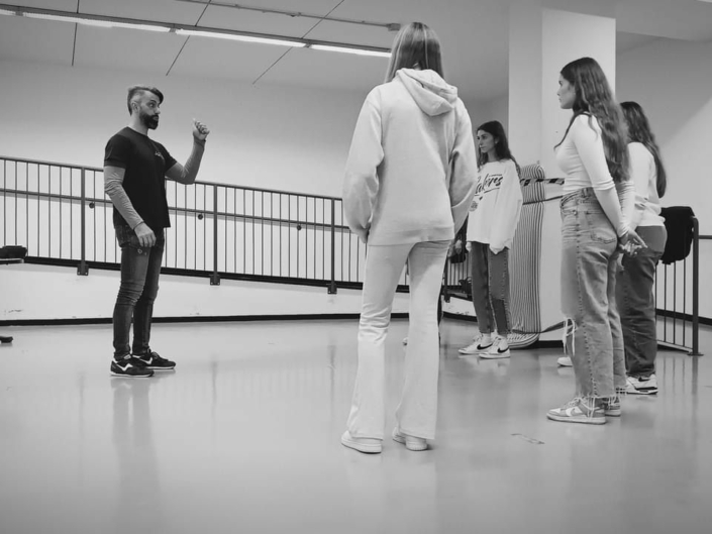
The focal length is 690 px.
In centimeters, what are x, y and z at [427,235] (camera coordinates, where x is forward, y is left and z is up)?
(230, -24, 10)

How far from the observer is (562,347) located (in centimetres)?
512

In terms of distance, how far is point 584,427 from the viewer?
8.89 feet

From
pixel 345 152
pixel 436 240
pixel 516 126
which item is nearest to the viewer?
pixel 436 240

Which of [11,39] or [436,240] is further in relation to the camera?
[11,39]

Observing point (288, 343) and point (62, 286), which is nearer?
point (288, 343)

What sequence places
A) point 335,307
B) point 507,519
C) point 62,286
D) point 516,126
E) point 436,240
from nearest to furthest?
point 507,519
point 436,240
point 516,126
point 62,286
point 335,307

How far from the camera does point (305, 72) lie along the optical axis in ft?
28.2

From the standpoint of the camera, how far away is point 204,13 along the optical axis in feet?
20.6

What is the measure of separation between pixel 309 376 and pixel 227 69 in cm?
569

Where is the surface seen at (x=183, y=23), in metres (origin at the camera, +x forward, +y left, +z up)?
(6.59, 1.65, 2.32)

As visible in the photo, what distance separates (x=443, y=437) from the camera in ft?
8.36

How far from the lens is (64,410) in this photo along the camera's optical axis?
116 inches

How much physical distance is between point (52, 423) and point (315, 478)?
1.27 meters

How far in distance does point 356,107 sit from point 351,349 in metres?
5.54

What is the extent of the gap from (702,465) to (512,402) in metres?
1.07

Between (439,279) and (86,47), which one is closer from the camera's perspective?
(439,279)

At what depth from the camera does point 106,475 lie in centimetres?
205

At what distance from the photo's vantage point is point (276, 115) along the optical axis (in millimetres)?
9406

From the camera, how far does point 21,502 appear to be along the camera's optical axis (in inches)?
71.6

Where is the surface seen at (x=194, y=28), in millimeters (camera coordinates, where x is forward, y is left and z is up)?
(6621, 1549, 2284)

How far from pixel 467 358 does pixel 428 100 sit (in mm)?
2592

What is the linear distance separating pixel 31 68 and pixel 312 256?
4179 mm
